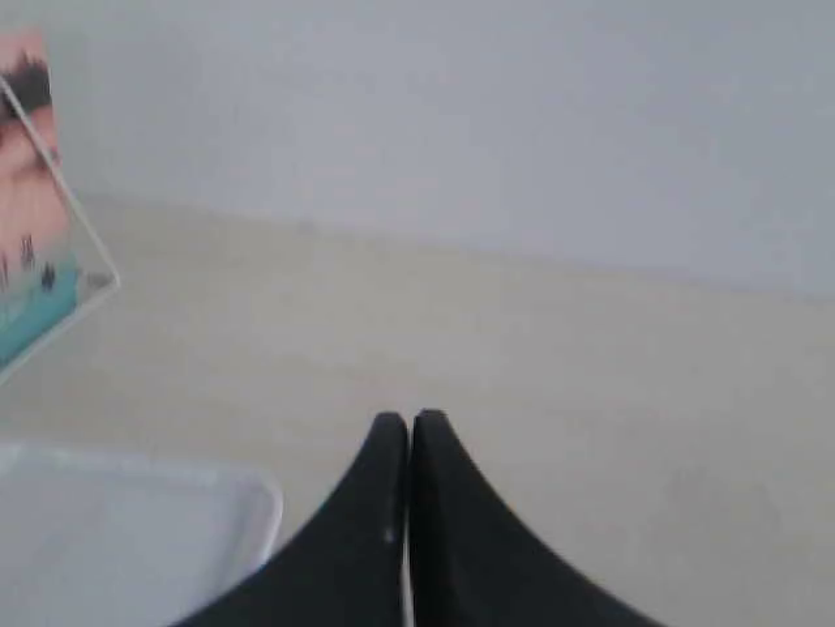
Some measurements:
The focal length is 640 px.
What distance along the pointing axis separates the jaws from the tray near x=268, y=502 (cm)? Round it.
20 cm
Which horizontal and vertical shift centers the end effector on the tray near x=268, y=502 (cm)? Round it.
8 cm to the left / 17 cm down
Relative to my gripper, is the pink book near x=26, y=196 on the left or the right?
Left
Along the approach direction, how far must the gripper still advance to reach the pink book near x=26, y=196 (cm)? Round it.
35 cm
